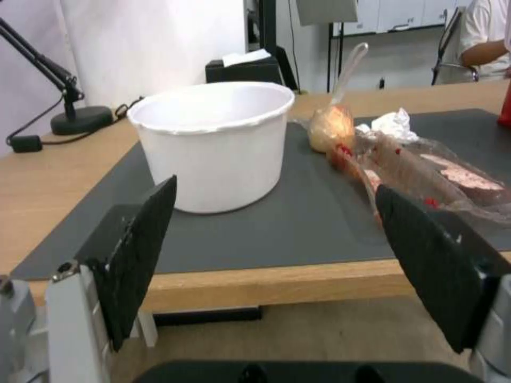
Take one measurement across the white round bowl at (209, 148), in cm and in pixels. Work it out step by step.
Real size ≈ 17.8 cm
Endpoints: (146, 158), (284, 137)
Apparent size = sqrt((284 - 146)^2 + (158 - 137)^2) = 140 px
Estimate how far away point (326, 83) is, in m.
2.947
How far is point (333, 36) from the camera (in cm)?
259.3
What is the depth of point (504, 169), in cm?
36.0
